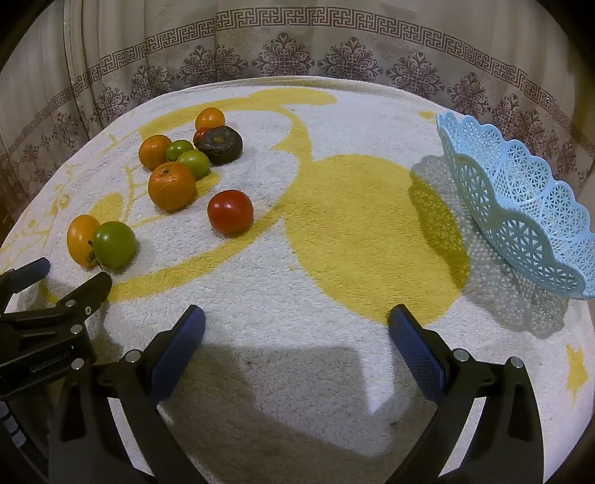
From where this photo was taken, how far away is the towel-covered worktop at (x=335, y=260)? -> 133mm
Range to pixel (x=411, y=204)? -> 158mm
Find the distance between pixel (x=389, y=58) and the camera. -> 350mm
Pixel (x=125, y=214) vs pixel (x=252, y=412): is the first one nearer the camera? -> no
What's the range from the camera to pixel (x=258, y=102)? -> 295mm
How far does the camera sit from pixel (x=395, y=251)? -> 134mm
